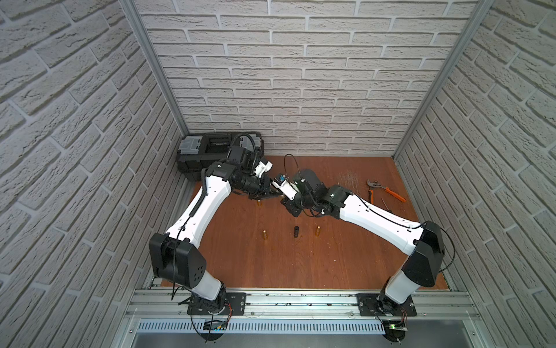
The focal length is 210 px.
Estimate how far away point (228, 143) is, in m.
1.024
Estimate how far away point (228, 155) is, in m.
0.643
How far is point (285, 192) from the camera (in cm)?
68.7
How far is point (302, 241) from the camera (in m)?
0.908
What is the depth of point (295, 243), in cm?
90.3
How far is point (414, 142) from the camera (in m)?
1.105
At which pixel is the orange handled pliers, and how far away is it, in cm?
(372, 185), 109.2 cm
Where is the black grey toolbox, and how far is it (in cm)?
(208, 148), 102.6 cm
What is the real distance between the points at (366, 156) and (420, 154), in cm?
28.2
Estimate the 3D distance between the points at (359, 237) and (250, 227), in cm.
48.6
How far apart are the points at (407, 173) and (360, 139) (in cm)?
32.0
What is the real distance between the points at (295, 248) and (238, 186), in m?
0.414
